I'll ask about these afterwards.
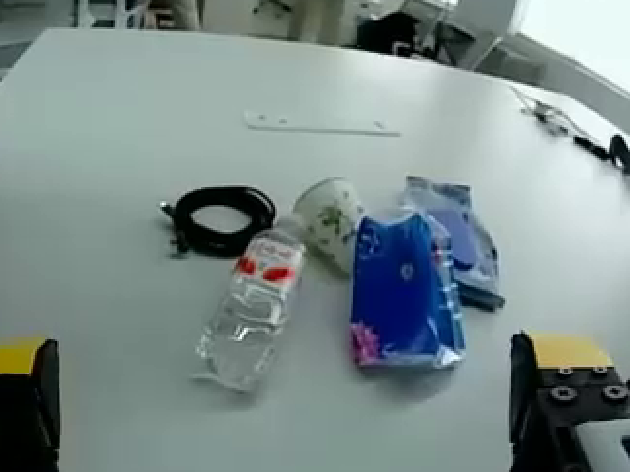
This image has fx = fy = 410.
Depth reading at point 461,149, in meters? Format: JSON {"answer_m": 0.76}
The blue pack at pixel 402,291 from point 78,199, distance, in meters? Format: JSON {"answer_m": 0.34}
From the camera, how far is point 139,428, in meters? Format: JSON {"answer_m": 0.24}
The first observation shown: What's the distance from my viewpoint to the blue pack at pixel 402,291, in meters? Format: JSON {"answer_m": 0.35}
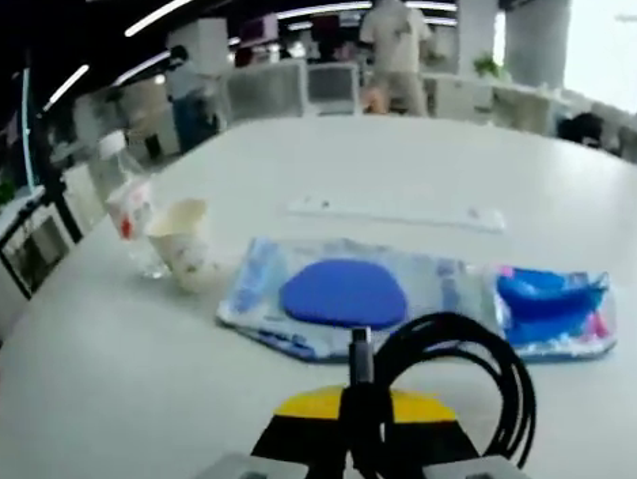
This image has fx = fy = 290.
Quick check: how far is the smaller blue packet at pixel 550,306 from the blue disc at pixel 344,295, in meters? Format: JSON {"answer_m": 0.18}
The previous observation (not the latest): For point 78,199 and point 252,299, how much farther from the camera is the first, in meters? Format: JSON {"answer_m": 0.10}
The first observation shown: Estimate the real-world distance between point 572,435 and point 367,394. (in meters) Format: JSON {"answer_m": 0.25}
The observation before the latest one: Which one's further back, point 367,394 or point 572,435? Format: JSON {"answer": "point 367,394"}
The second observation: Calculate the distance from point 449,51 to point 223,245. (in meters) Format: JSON {"answer_m": 5.46}
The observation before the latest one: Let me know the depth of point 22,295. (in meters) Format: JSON {"answer_m": 0.28}
